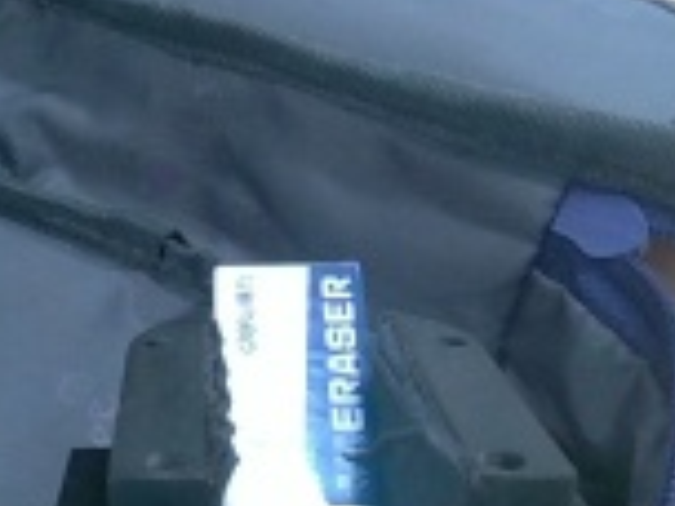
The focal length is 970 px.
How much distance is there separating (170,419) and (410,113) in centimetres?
9.3

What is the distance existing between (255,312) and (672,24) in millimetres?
141

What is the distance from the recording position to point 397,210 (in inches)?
6.53

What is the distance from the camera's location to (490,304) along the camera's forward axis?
0.162m

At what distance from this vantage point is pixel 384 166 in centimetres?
16.6

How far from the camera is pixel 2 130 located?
7.65 inches

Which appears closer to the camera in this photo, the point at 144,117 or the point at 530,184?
the point at 530,184

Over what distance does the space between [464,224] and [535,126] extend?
0.062 feet

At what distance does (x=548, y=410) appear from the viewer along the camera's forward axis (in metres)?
0.158

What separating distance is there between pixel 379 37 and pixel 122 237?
59 millimetres

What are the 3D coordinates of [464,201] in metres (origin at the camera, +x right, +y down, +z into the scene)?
(0.020, -0.008, 0.160)

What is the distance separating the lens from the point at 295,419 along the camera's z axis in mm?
90

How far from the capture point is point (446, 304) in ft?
0.543

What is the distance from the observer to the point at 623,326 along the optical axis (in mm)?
147

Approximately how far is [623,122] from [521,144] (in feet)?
0.048

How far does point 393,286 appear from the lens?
0.554 ft

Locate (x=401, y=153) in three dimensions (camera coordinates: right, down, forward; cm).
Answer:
(1.0, -1.6, 16.4)

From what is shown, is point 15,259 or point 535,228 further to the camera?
point 15,259

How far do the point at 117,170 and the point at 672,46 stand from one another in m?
0.107

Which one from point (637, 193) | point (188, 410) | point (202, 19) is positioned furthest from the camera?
point (202, 19)

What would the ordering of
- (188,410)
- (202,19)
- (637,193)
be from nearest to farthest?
1. (188,410)
2. (637,193)
3. (202,19)

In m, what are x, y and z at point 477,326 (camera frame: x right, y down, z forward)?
(0.023, 0.012, 0.164)

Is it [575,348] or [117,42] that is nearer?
[575,348]
